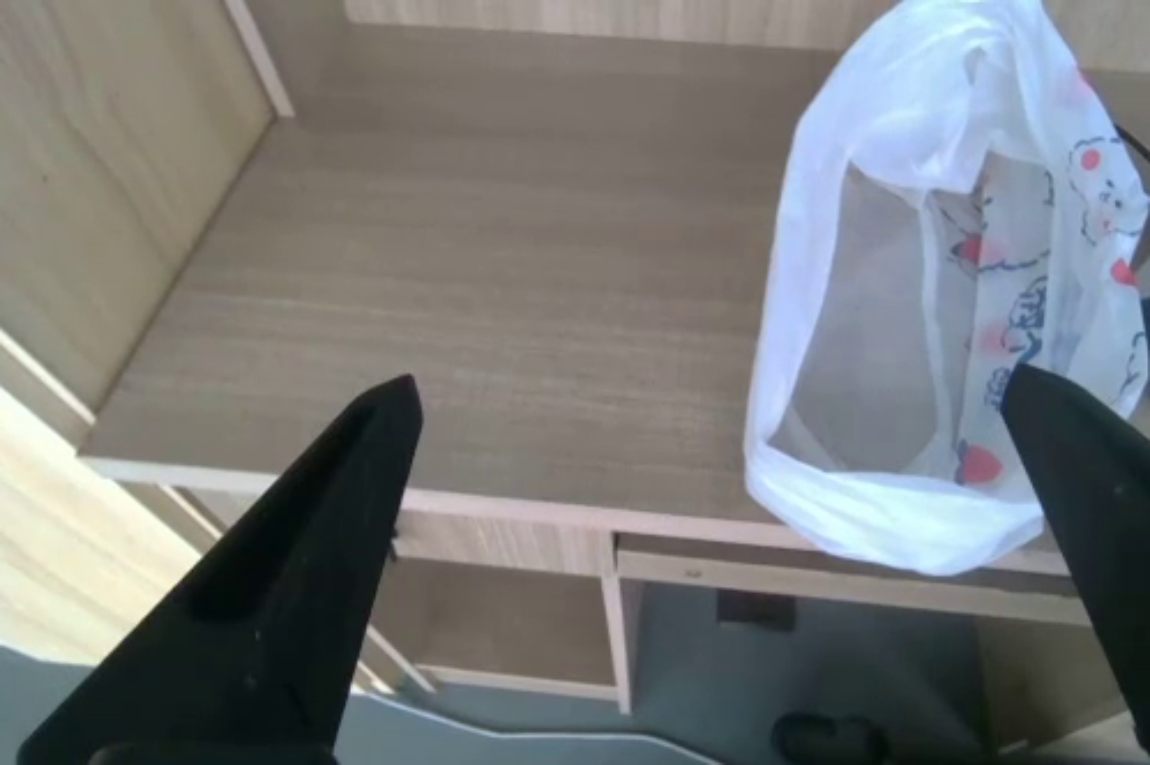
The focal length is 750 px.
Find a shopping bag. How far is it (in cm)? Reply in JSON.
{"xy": [941, 275], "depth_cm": 51.2}
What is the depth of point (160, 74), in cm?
47.6
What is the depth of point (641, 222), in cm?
54.4
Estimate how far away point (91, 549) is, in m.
0.604
